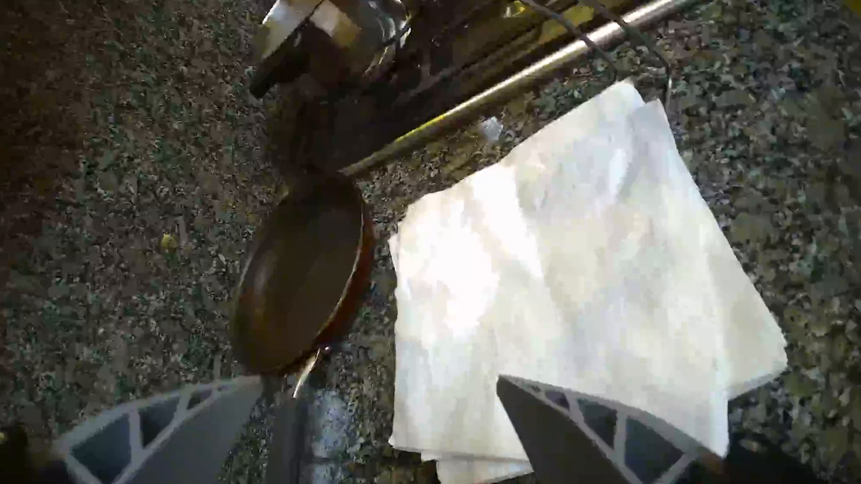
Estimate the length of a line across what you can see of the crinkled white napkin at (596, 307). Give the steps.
Actual size ≈ 18.6 cm
Edges: (393, 416), (726, 238)
Apparent size = √((726 - 393)² + (416 - 238)²) = 378 px
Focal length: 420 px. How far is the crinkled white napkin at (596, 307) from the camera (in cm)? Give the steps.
Distance = focal length × actual size / apparent size = 420 × 18.6 / 378 = 20.7 cm
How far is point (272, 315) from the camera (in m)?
0.437
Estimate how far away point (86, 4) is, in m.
0.448
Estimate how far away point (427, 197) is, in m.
0.284
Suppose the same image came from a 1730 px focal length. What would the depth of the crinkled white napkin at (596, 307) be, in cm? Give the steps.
Distance = focal length × actual size / apparent size = 1730 × 18.6 / 378 = 85.1 cm
